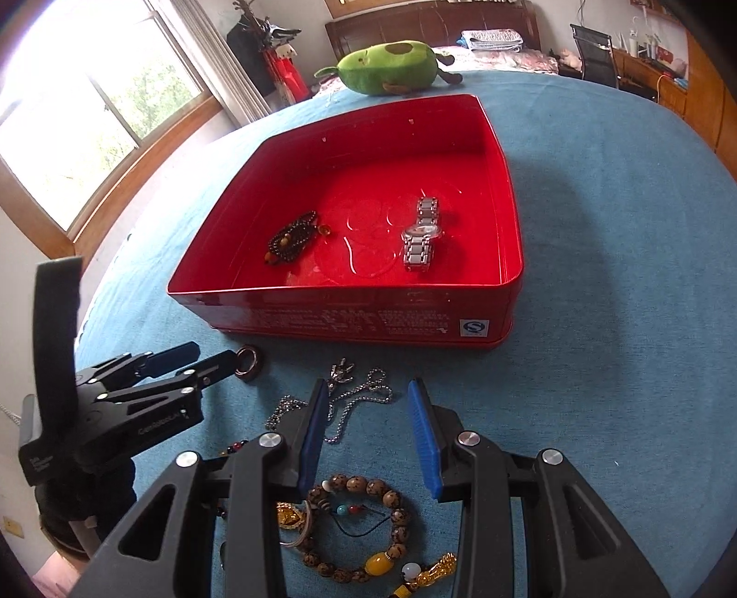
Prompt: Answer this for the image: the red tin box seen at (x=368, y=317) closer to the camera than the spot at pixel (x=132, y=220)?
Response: Yes

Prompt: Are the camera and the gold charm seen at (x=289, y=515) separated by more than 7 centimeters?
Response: Yes

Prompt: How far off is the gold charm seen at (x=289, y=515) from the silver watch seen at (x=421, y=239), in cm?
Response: 21.0 centimeters

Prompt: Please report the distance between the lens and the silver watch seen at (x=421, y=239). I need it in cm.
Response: 19.6 centimeters

